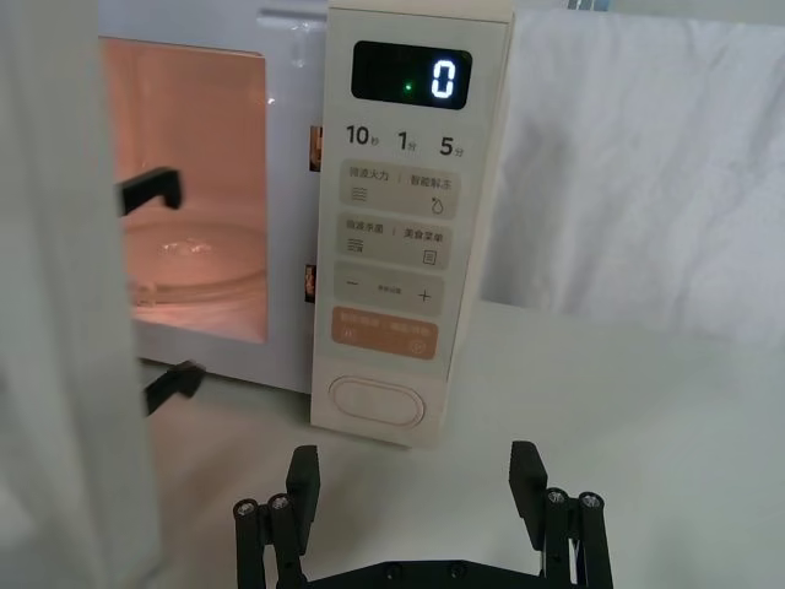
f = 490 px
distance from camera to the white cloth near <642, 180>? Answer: 544 millimetres.
